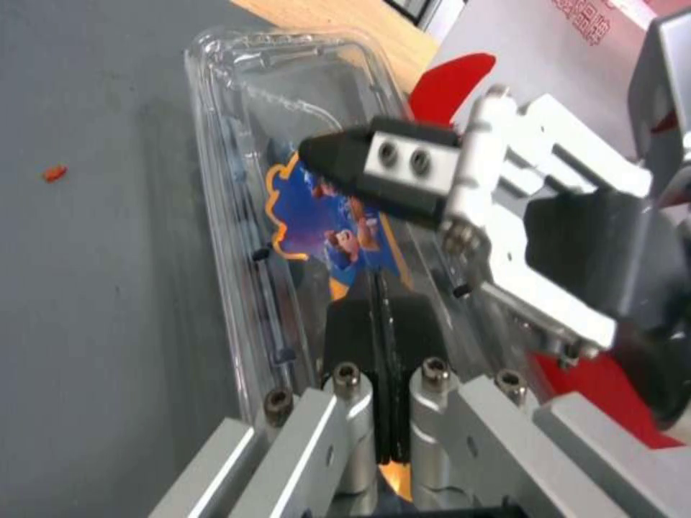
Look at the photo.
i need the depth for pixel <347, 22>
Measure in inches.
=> around 16.7 in
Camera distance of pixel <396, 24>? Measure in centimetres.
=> around 54.4 cm
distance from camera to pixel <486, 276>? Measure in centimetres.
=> around 8.4 cm
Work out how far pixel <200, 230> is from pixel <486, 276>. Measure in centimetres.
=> around 12.8 cm
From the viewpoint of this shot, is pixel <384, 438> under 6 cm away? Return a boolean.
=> false
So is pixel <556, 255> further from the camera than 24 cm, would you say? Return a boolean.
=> false
